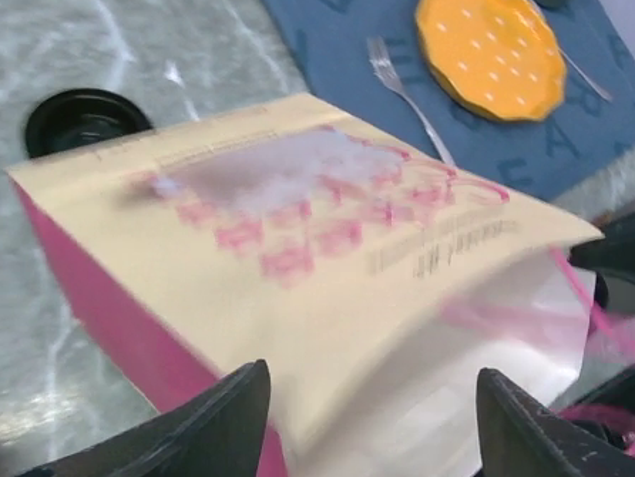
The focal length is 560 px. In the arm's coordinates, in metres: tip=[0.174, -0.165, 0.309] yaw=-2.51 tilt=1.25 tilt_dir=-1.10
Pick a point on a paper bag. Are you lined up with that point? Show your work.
Paper bag: pixel (279, 234)
Where the gripper would land, going straight down: (330, 395)
Gap right in the image: about -0.009 m
Gap up in the image: about 0.079 m
Image right, in the arm's axes = (cos(yaw), sin(yaw)) = (cos(-2.51), sin(-2.51)) = (-0.807, -0.590)
Image up, in the arm's axes = (-sin(yaw), cos(yaw)) = (0.590, -0.807)
Move = gap right * image right + gap up * image up = -0.009 * (-0.807, -0.590) + 0.079 * (0.590, -0.807) = (0.054, -0.058) m
New position = tip + move = (0.174, -0.165) + (0.054, -0.058) = (0.228, -0.223) m
Length of the move = sqrt(0.054^2 + (-0.058)^2) = 0.079 m
Lined up (within 0.02 m)? 0.079 >= 0.02, so no
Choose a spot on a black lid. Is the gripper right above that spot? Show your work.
Black lid: pixel (71, 120)
Where the gripper would land, going straight down: (330, 395)
Gap right in the image: about -0.131 m
Gap up in the image: about 0.239 m
Image right, in the arm's axes = (cos(yaw), sin(yaw)) = (cos(-2.51), sin(-2.51)) = (-0.807, -0.590)
Image up, in the arm's axes = (-sin(yaw), cos(yaw)) = (0.590, -0.807)
Move = gap right * image right + gap up * image up = -0.131 * (-0.807, -0.590) + 0.239 * (0.590, -0.807) = (0.247, -0.116) m
New position = tip + move = (0.174, -0.165) + (0.247, -0.116) = (0.421, -0.281) m
Length of the move = sqrt(0.247^2 + (-0.116)^2) = 0.273 m
Lined up (within 0.02 m)? 0.273 >= 0.02, so no
